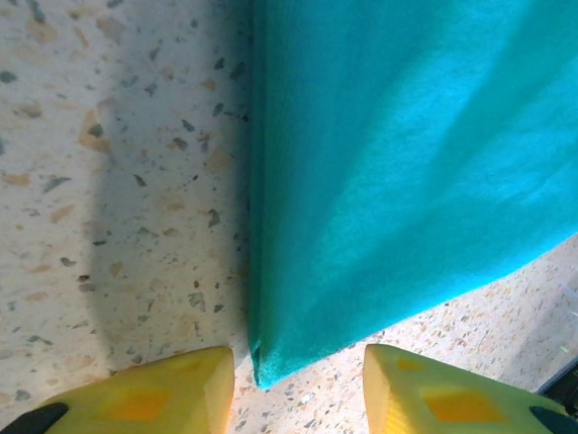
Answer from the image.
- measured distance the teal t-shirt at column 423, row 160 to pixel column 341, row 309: 40mm
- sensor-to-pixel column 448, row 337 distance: 158mm
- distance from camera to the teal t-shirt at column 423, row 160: 90mm
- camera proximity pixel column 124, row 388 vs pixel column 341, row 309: pixel column 124, row 388
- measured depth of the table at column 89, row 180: 59mm
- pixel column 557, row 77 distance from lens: 102mm
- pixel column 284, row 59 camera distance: 63mm
